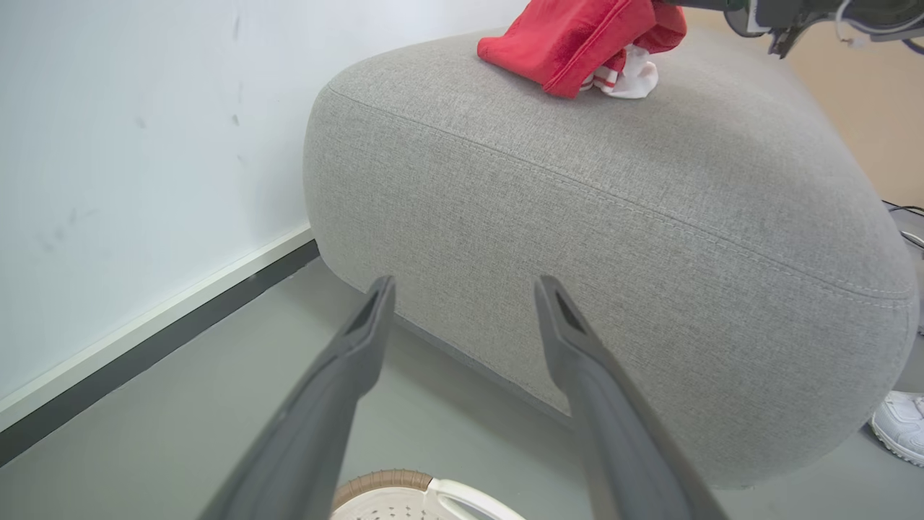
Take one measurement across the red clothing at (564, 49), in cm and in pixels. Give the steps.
Physical span ~ 16.9 cm
Opposite edges: (478, 49), (669, 49)
Span in pixels = 669 - 478 = 191 px
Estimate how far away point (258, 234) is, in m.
0.495
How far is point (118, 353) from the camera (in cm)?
38.0
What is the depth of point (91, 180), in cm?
31.0
